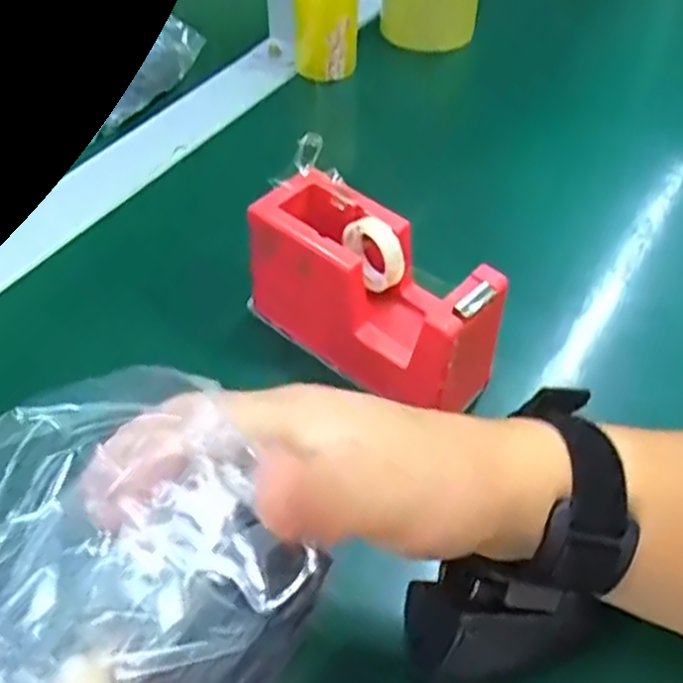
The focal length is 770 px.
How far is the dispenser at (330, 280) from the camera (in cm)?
38.6
